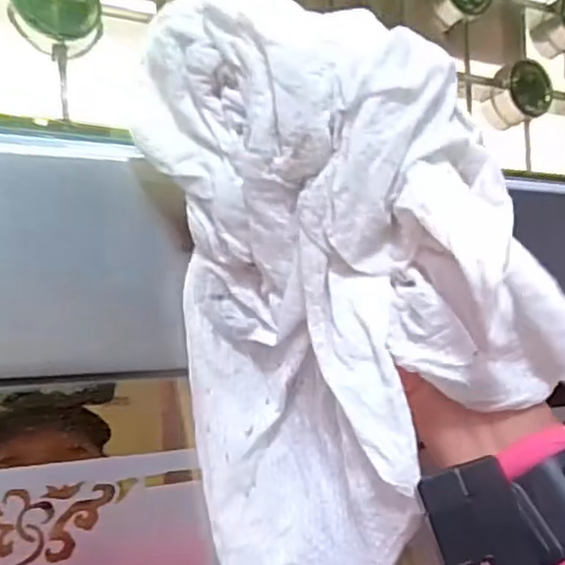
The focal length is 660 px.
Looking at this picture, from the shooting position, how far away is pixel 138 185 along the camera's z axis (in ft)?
1.06

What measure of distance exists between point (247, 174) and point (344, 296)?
61mm

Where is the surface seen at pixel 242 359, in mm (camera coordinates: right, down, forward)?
(-18, 37, 308)

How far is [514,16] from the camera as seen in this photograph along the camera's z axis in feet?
1.47

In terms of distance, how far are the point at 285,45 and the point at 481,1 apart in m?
0.22

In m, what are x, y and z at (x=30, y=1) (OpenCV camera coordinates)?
(-0.108, -0.119, 0.324)

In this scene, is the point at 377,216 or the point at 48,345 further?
the point at 48,345

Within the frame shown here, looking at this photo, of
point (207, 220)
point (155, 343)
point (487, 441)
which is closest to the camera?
point (487, 441)

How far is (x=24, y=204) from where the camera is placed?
308mm

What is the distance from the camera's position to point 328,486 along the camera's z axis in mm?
284

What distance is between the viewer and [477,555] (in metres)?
0.20

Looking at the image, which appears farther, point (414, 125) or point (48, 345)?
point (48, 345)

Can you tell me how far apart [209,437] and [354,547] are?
81 mm

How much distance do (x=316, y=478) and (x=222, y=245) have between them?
4.37 inches

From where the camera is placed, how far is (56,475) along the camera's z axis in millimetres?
291

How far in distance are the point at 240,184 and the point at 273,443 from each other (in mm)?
119

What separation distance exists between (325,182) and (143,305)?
0.385 ft

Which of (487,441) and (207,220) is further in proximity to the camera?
(207,220)

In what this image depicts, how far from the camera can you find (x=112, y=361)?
0.32m

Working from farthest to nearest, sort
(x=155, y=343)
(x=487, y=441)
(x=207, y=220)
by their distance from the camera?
(x=155, y=343) > (x=207, y=220) > (x=487, y=441)

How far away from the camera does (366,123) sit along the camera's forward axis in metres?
0.26

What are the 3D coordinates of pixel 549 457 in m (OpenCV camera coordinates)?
(0.104, 0.068, 0.240)

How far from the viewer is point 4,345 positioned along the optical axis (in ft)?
0.99
